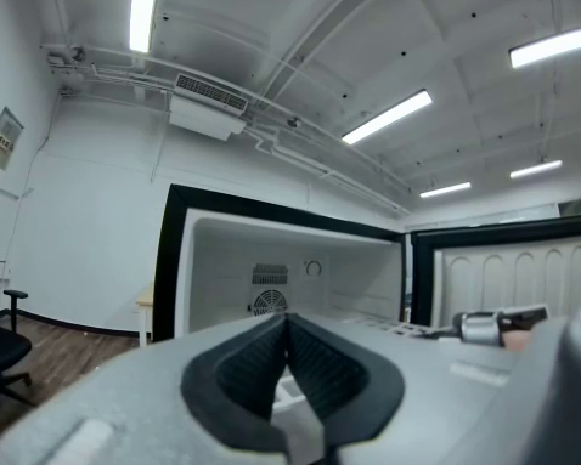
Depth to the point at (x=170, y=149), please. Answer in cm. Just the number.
203.5

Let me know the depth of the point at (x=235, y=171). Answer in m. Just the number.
2.537

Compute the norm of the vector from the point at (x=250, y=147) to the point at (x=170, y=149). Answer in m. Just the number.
1.208

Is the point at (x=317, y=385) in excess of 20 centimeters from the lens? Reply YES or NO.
NO

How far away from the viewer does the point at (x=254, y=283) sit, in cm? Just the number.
39.5

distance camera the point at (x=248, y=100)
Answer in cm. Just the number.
188.4

